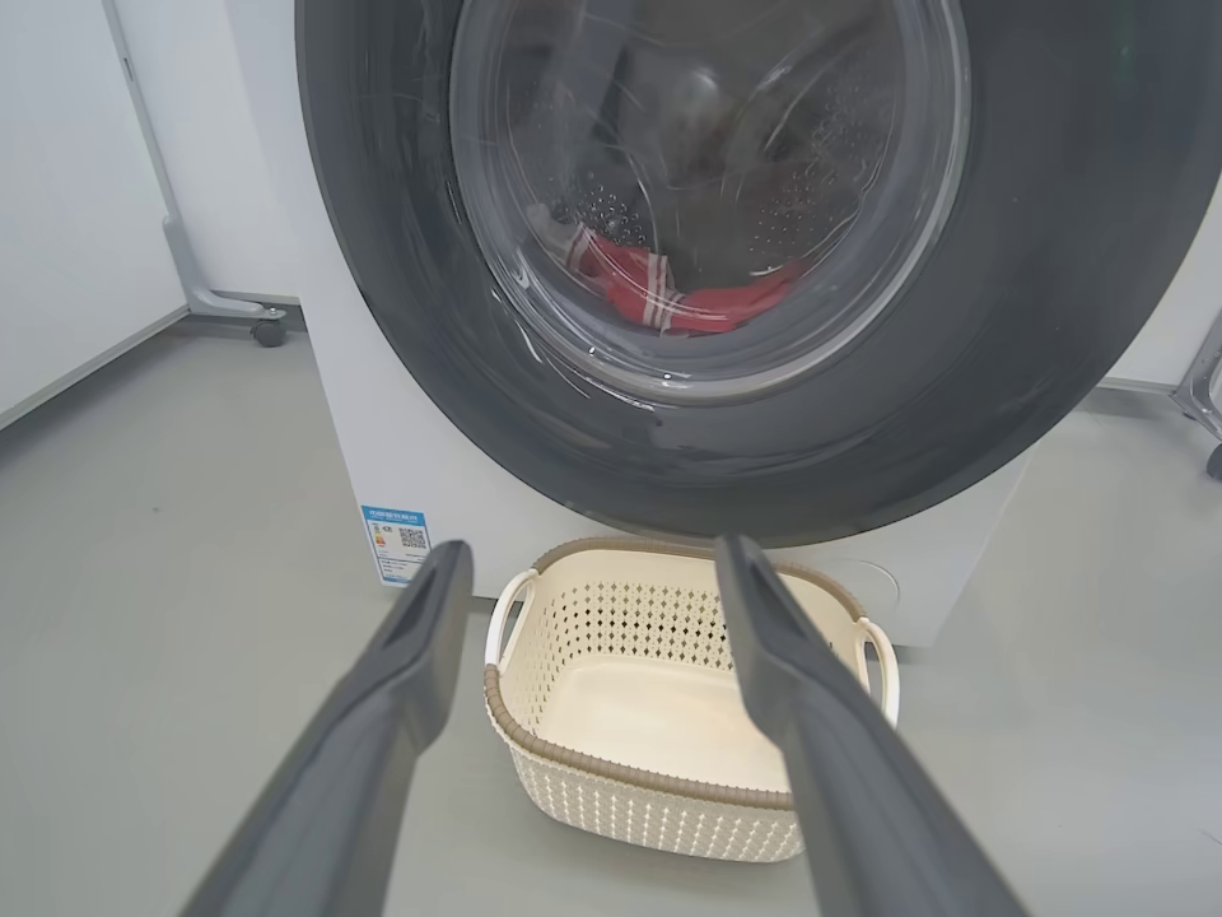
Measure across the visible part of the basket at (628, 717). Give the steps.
Real size ≈ 24.7 cm
Edge pixels: (568, 544), (676, 852)
Apparent size = √((676 - 568)² + (852 - 544)²) = 326 px
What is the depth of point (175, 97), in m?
0.959
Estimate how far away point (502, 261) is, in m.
0.448
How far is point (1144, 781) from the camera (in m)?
0.544
